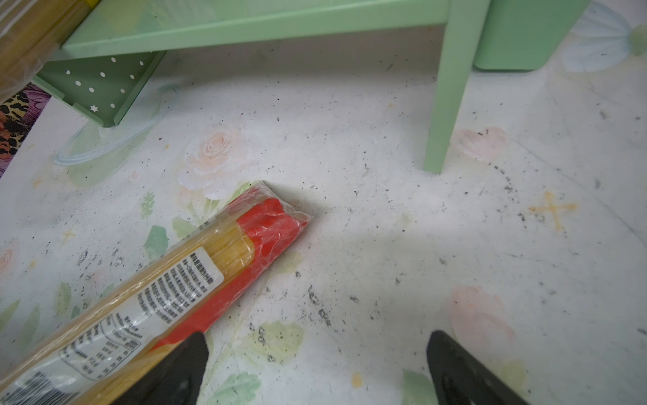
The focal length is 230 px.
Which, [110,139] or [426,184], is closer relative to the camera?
[426,184]

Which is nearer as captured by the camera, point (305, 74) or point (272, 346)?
point (272, 346)

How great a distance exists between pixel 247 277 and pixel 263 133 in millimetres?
165

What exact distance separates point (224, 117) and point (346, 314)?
27.4 centimetres

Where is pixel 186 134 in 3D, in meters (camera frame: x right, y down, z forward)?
(-0.182, -0.104, 0.316)

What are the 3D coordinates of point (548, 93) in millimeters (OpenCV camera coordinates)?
(188, -91, 184)

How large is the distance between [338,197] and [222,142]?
173mm

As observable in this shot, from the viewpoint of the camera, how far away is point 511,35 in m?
0.170

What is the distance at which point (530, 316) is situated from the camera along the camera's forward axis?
14.0 cm

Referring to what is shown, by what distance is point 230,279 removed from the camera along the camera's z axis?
16.6 cm

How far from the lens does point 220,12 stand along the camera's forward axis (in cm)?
12.9

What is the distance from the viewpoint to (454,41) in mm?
93

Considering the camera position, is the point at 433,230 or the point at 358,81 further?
the point at 358,81

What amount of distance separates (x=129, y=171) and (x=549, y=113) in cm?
47.5

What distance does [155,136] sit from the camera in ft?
1.105

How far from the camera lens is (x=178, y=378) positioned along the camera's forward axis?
74mm

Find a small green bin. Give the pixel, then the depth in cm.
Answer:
(525,34), 16.7 cm

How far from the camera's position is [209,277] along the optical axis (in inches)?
6.30
